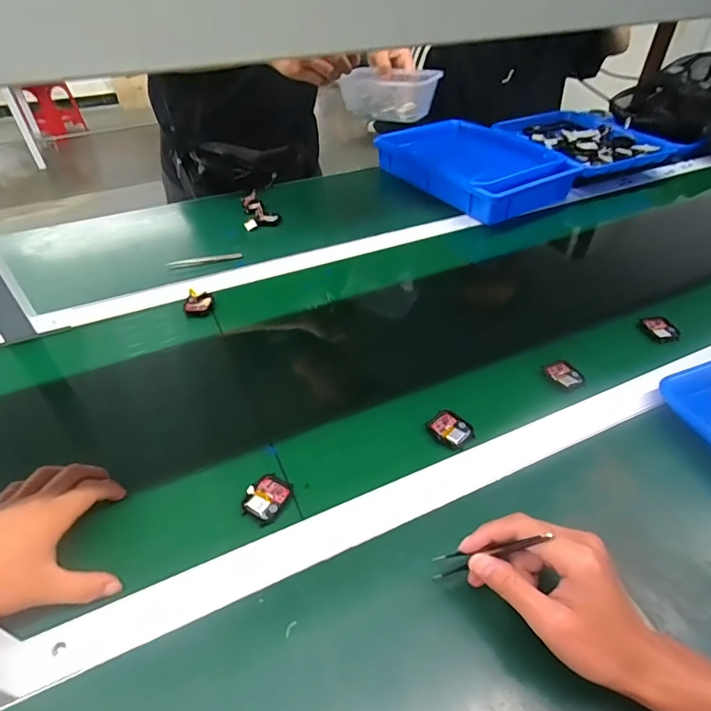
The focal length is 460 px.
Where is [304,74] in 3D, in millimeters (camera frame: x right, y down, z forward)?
(-75, -416, 683)

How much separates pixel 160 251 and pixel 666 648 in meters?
0.83

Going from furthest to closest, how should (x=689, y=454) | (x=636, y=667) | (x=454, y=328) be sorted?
(x=454, y=328) > (x=689, y=454) > (x=636, y=667)

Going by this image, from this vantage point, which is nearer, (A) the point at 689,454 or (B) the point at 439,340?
(A) the point at 689,454

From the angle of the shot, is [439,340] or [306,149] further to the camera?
[439,340]

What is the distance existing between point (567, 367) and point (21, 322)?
688mm

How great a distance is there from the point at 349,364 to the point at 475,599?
990 millimetres

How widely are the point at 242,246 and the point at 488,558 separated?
64.4cm

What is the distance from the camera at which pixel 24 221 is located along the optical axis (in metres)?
2.15

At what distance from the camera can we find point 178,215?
85.8 centimetres

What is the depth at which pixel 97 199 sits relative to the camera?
216.3cm

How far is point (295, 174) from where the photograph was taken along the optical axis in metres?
1.01

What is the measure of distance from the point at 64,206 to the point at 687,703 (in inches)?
103.71

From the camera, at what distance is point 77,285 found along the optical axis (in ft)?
2.43

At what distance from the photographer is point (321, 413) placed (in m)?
1.39

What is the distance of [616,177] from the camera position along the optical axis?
0.94 m

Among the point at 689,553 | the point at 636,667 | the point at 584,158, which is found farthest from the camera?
the point at 584,158

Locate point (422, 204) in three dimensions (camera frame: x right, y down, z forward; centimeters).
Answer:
(13.2, -29.5, 90.4)

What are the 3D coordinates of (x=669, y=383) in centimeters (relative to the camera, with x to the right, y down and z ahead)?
(34.6, 3.1, 50.8)

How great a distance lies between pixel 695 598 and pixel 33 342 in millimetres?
780

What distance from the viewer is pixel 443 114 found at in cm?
120.7

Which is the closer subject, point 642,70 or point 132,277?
point 132,277

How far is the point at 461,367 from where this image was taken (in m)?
1.19
